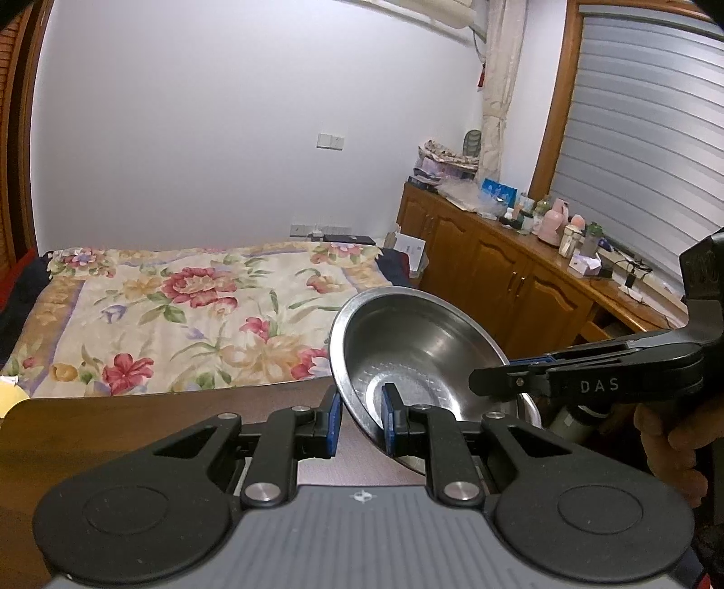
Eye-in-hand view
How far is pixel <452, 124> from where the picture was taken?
2.12 m
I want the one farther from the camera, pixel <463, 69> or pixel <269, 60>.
pixel <463, 69>
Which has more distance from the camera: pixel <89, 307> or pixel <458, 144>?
pixel <458, 144>
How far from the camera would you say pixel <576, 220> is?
1.48 m
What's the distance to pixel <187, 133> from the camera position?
1.51 m
